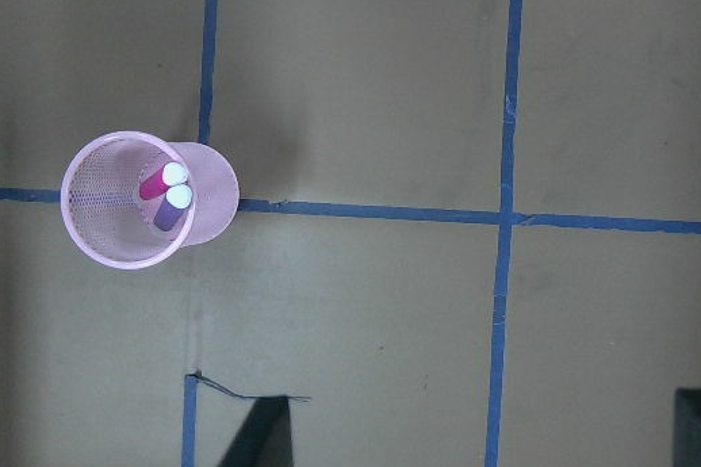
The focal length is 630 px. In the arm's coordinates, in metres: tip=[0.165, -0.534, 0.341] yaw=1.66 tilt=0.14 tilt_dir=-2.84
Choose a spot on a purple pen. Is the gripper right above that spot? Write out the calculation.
Purple pen: pixel (177, 199)
Where the gripper would land: (461, 269)
Gap right in the image: about -0.175 m
Gap up in the image: about 0.058 m
Image right, in the arm's axes = (cos(yaw), sin(yaw)) = (cos(1.66), sin(1.66)) = (-0.089, 0.996)
Image up, in the arm's axes = (-sin(yaw), cos(yaw)) = (-0.996, -0.089)
Move = gap right * image right + gap up * image up = -0.175 * (-0.089, 0.996) + 0.058 * (-0.996, -0.089) = (-0.042, -0.179) m
Goal = tip + move = (0.165, -0.534) + (-0.042, -0.179) = (0.123, -0.713) m
Length of the move = sqrt((-0.042)^2 + (-0.179)^2) = 0.184 m
Lined up (within 0.02 m)? 0.184 >= 0.02, so no
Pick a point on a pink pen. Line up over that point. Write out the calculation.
Pink pen: pixel (172, 173)
Where the gripper would land: (461, 269)
Gap right in the image: about -0.180 m
Gap up in the image: about 0.073 m
Image right, in the arm's axes = (cos(yaw), sin(yaw)) = (cos(1.66), sin(1.66)) = (-0.089, 0.996)
Image up, in the arm's axes = (-sin(yaw), cos(yaw)) = (-0.996, -0.089)
Move = gap right * image right + gap up * image up = -0.180 * (-0.089, 0.996) + 0.073 * (-0.996, -0.089) = (-0.057, -0.186) m
Goal = tip + move = (0.165, -0.534) + (-0.057, -0.186) = (0.108, -0.720) m
Length of the move = sqrt((-0.057)^2 + (-0.186)^2) = 0.195 m
Lined up before the move (within 0.02 m)? 0.195 >= 0.02, so no
